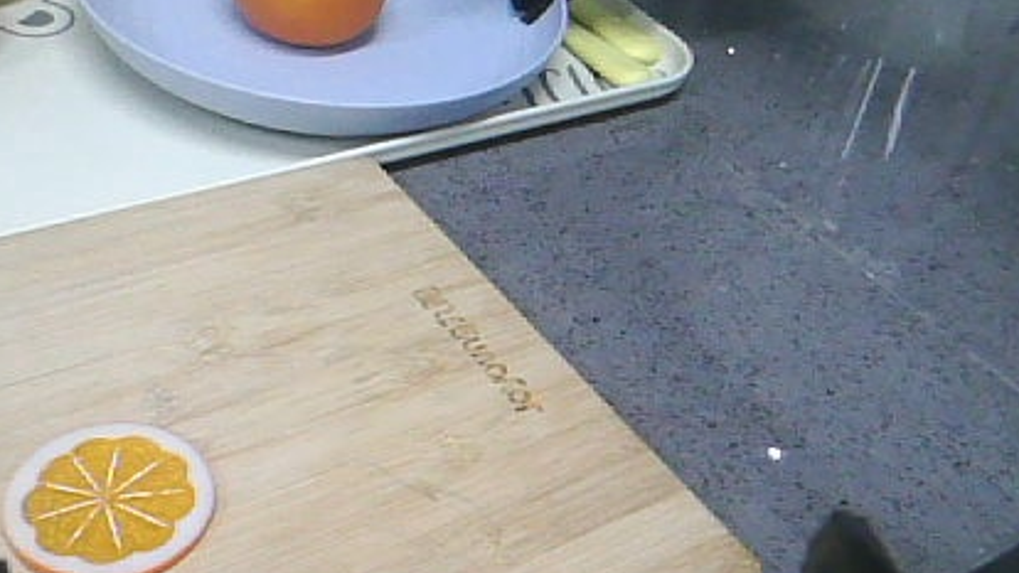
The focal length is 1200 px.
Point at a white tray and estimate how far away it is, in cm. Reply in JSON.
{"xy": [30, 129], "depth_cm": 49.4}
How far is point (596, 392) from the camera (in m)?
0.416
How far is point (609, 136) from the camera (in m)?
0.534
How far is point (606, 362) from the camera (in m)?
0.427
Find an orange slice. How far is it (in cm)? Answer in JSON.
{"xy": [111, 502], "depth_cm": 33.9}
